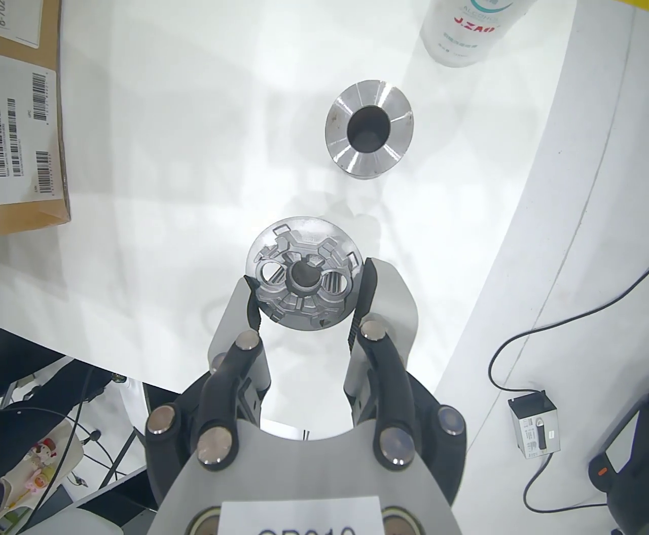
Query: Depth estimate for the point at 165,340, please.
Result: 24.8 cm
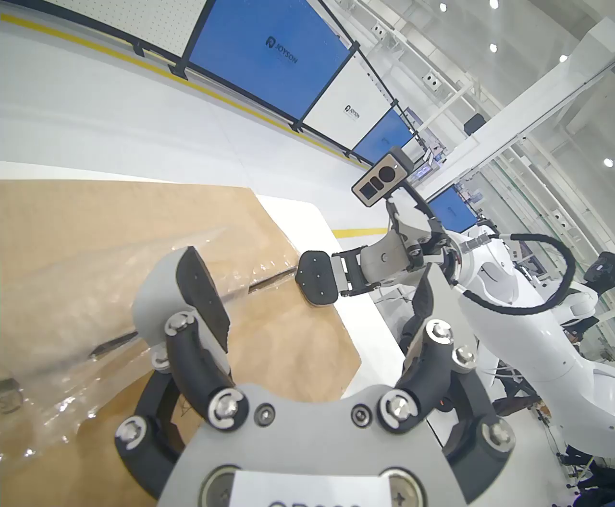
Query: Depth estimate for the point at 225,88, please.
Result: 222.8 cm
